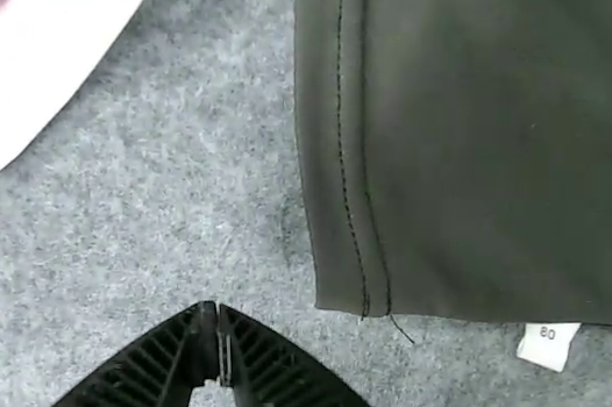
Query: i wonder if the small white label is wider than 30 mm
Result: no
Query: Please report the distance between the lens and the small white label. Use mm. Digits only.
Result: 164
